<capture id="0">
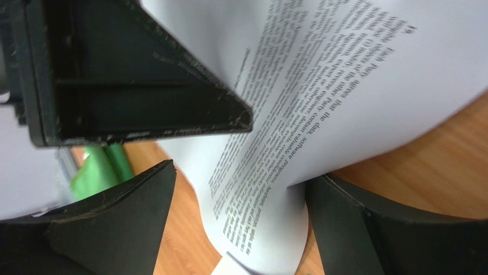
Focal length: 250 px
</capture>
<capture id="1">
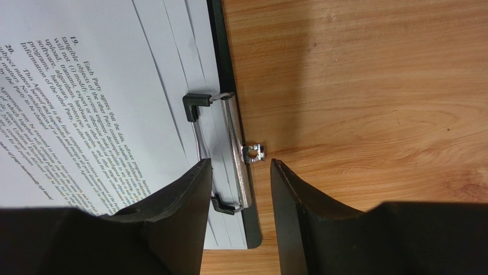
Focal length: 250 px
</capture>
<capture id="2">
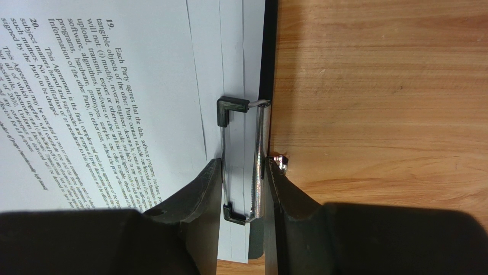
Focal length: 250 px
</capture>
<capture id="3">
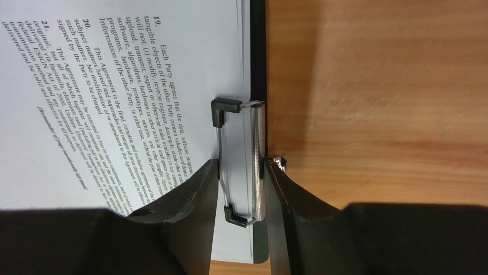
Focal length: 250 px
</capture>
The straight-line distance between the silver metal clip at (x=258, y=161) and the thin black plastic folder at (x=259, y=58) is 0.061 metres.
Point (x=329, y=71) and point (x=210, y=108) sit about 0.064 metres from each other.
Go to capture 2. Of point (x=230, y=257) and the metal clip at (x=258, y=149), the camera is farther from point (x=230, y=257).
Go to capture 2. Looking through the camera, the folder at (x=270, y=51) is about 0.112 metres away.
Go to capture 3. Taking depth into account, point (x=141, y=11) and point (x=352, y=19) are 0.094 metres apart.
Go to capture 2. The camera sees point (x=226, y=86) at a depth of 0.123 metres.
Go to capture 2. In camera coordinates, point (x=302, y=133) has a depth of 0.139 metres.
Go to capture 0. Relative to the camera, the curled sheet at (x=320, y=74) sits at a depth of 0.134 metres.
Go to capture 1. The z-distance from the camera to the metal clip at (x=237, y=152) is 0.154 metres.
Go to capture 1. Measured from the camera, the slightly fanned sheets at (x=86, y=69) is 0.131 metres away.
